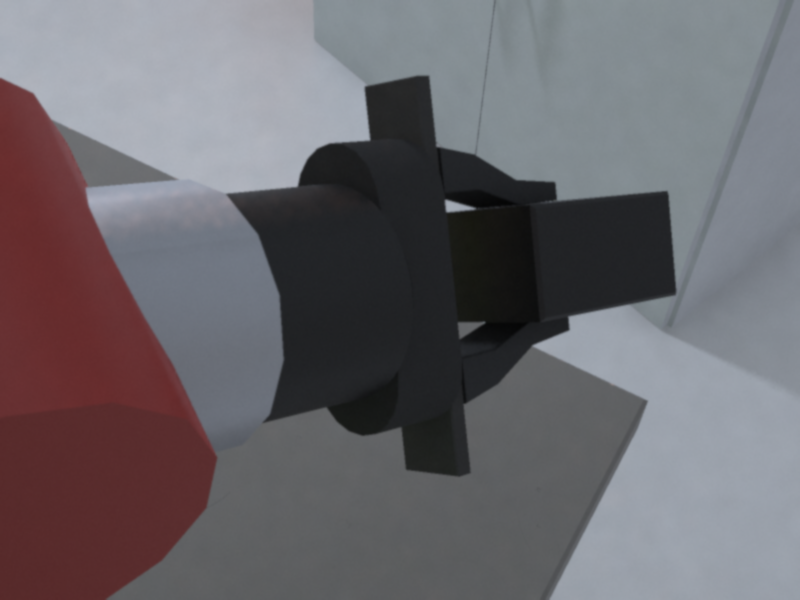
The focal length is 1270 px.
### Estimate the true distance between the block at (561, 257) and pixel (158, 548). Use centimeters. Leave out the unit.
16.3

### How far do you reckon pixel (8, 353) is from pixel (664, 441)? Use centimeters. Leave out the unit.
143.3

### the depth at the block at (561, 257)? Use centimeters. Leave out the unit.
39.4

